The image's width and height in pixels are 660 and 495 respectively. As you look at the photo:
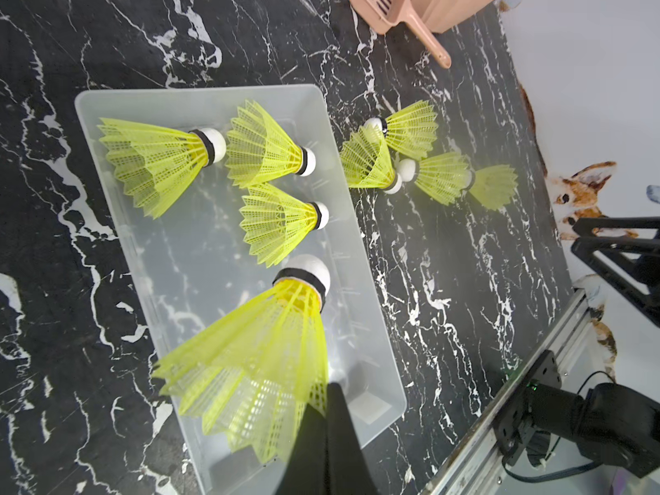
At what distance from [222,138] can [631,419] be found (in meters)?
0.548

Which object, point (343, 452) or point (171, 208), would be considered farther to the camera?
point (171, 208)

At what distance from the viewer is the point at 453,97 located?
1.402ft

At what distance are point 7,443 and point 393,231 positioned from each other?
1.161ft

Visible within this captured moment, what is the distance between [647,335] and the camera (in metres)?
0.561

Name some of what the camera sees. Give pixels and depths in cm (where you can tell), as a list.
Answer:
- shuttlecock [265,355]
- box [193,292]: 22.6 cm

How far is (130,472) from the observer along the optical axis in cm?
20.1

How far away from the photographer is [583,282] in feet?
1.983

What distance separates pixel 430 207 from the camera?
1.248 feet

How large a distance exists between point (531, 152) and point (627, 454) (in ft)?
1.494

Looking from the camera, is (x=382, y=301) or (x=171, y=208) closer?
(x=171, y=208)

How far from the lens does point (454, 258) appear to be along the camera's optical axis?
1.309 feet

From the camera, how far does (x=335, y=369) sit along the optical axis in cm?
28.8

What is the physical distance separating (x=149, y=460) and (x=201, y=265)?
13.8cm

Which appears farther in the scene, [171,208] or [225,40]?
[225,40]

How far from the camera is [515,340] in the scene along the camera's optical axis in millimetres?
465

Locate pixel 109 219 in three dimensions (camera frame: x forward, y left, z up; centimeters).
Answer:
(20.3, 16.3, 1.9)

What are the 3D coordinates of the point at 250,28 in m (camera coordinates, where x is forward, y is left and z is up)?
(0.268, 0.079, 0.202)
